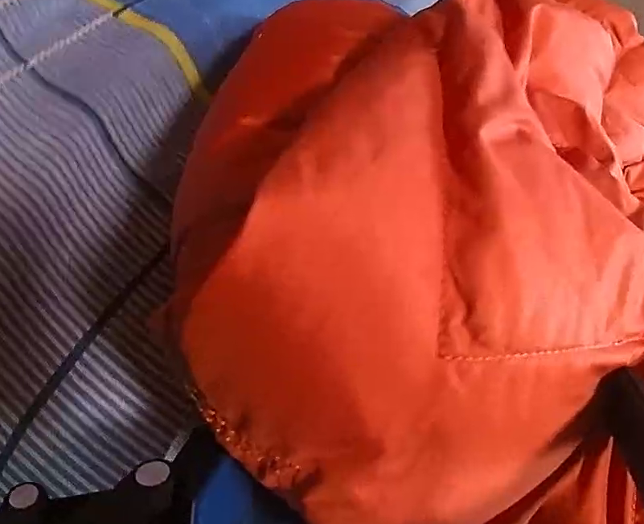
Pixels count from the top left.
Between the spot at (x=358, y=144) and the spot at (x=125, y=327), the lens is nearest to the spot at (x=358, y=144).
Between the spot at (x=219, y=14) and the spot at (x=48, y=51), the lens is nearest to the spot at (x=48, y=51).
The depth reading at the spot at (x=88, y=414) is 103 millimeters.
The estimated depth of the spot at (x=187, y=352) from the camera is 95 millimeters.
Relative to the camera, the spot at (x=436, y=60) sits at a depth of 105 millimeters.
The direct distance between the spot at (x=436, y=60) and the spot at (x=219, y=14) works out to 124 millimeters.
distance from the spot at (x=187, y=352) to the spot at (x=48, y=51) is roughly 123 millimeters
